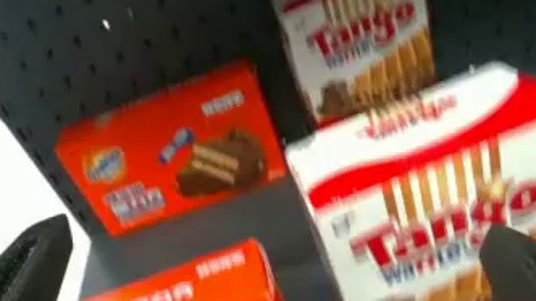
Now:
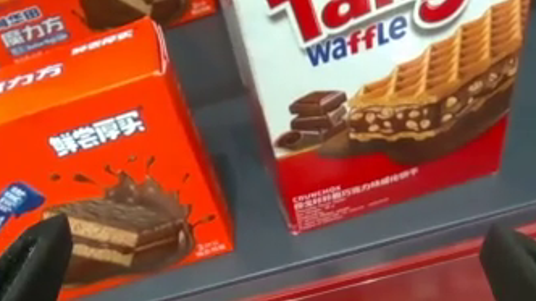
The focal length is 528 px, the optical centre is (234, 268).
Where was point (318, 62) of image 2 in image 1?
[392, 280]
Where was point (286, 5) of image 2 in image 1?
[365, 247]
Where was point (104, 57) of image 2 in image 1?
[224, 280]
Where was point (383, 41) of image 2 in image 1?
[442, 263]
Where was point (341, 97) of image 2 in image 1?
[411, 298]
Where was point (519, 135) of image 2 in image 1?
out of view
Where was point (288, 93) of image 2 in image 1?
[368, 300]
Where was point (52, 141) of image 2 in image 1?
out of view
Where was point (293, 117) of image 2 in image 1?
out of view
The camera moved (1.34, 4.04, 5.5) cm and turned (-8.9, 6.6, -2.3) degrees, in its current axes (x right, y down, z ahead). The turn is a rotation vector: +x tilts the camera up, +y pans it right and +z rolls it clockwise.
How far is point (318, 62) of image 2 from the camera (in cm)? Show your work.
Same point in image 1: (392, 280)
Lens distortion: small
Without the rotation = (392, 280) rotated by (8.9, -6.6, 2.3) degrees = (330, 203)
Shift in y = 203 - 62 = 141 px
Pixels from centre = 203 - 268 = -65 px
Depth = (focal length * move down - pixels from centre * move ahead) / shift = (528 * 4.04 - (-65) * 5.5) / 141 = (2133.12 - (-357.5)) / 141 = 2490.62 / 141 = 17.7 cm
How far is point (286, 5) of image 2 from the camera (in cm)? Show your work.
Same point in image 1: (365, 247)
Lens distortion: small
Without the rotation = (365, 247) rotated by (8.9, -6.6, 2.3) degrees = (306, 169)
Shift in y = 169 - 5 = 164 px
Pixels from centre = 169 - 268 = -99 px
Depth = (focal length * move down - pixels from centre * move ahead) / shift = (528 * 4.04 - (-99) * 5.5) / 164 = (2133.12 - (-544.5)) / 164 = 2677.62 / 164 = 16.3 cm
